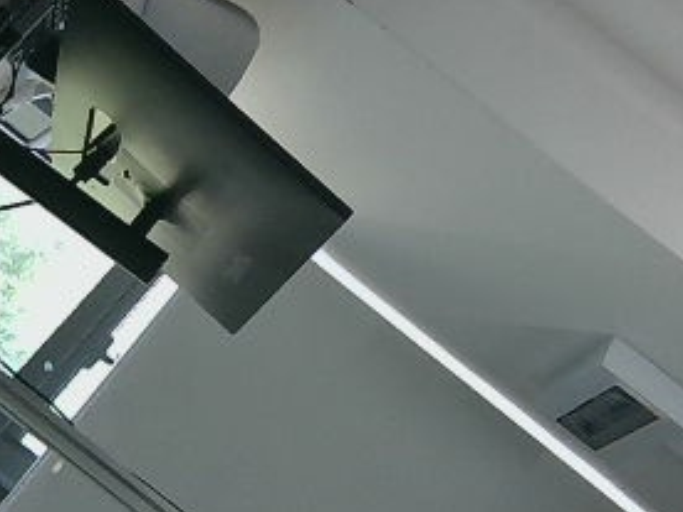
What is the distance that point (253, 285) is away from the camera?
1.234m

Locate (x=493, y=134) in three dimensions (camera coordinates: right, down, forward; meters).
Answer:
(0.310, -0.250, 2.411)

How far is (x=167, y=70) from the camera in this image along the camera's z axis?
99.4 cm

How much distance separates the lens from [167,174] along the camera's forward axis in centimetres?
113.8

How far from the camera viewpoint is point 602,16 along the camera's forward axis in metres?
2.508

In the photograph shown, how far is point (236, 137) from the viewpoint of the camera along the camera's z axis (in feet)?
3.264

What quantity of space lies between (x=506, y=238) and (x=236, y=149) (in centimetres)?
166.1

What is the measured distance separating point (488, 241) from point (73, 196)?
5.198 feet

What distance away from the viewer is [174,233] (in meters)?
1.246

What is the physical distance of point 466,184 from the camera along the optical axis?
255.3 cm

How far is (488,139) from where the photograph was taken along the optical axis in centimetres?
242.5

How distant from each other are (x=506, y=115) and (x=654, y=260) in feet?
1.403

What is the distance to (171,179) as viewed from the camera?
1.139m

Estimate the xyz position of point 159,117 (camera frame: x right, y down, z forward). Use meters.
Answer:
(-0.169, -0.129, 1.058)

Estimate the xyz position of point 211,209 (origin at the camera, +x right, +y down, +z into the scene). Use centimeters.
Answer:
(-12.9, -4.7, 113.6)
